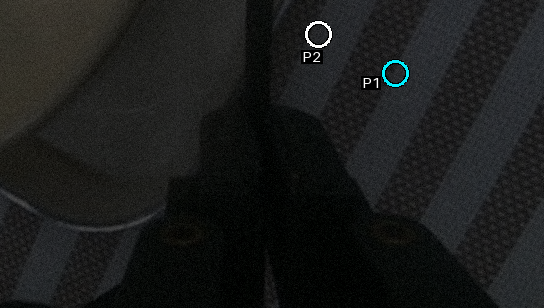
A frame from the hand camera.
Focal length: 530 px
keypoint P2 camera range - 13.4 centimetres
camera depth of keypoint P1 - 13.5 centimetres
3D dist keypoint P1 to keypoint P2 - 2.1 centimetres
